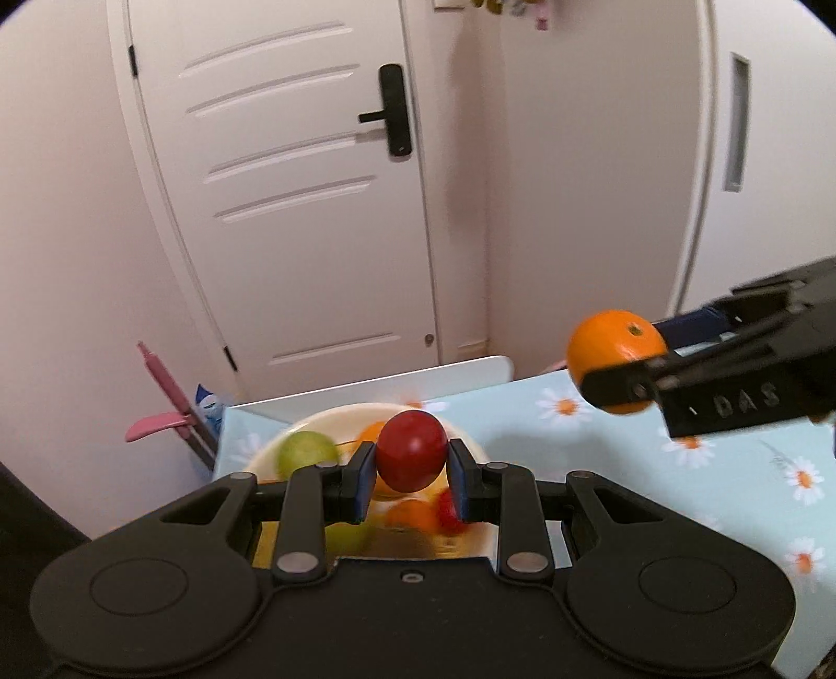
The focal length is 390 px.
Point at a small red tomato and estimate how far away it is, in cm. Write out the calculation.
Location: (410, 458)
Edge pixels: (409, 492), (413, 410)
Apparent span = √((413 − 409)² + (492 − 410)²) = 82 px
True span ≈ 3.1 cm
Distance from the camera = focal length × true span ÷ apparent span = 390 × 3.1 ÷ 82 = 14.7 cm
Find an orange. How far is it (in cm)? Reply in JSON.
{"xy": [611, 338], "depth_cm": 16.7}
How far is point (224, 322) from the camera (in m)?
1.240
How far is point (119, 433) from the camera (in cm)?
70.0
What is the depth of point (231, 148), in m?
0.904
